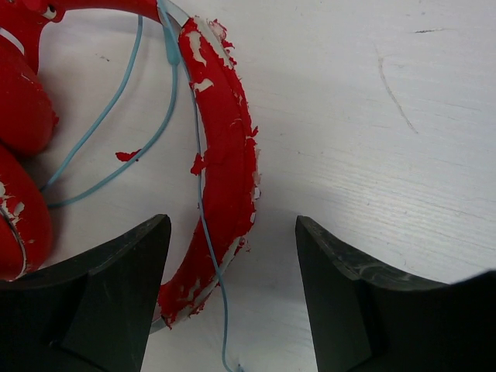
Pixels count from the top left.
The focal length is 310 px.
Measured from the fingertips, the headphones at 28,118 is 110 millimeters away.
